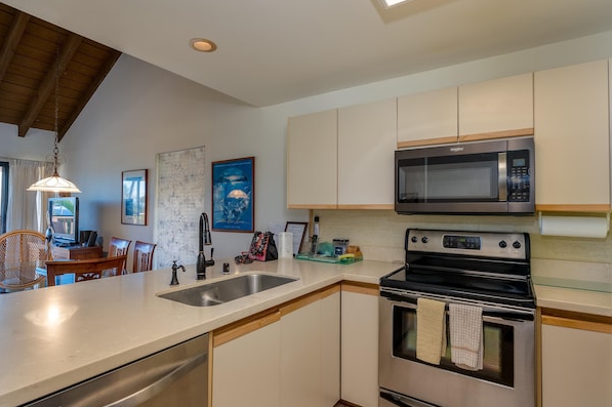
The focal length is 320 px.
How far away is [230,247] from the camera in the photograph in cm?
324

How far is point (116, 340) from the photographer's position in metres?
0.92

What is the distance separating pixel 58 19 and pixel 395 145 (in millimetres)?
1991

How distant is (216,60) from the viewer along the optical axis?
208 cm

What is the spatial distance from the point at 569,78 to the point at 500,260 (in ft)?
3.33

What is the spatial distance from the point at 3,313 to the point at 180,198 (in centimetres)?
266

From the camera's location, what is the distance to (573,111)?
1.61 meters

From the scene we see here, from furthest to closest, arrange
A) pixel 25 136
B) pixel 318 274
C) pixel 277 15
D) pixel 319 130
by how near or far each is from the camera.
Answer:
pixel 25 136, pixel 319 130, pixel 318 274, pixel 277 15

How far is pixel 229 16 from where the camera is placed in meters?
1.62

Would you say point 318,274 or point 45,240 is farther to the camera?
point 45,240

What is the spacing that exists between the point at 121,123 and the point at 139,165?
866 mm

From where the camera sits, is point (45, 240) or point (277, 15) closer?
point (277, 15)

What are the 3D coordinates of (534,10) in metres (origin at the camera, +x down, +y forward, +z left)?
(-0.95, 1.59, -1.13)

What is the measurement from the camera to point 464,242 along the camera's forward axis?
1989 mm

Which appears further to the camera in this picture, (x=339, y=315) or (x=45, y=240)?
(x=45, y=240)

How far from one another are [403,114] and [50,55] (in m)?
4.89

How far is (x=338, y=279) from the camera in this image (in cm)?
196

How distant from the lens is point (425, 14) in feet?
5.30

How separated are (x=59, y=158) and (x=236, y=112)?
445 cm

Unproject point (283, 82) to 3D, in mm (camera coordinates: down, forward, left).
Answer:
(-925, 2438, 172)

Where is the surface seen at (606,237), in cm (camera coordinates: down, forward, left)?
(18, 174, -162)

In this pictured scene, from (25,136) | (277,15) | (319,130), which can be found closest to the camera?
(277,15)

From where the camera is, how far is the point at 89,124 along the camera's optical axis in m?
5.16
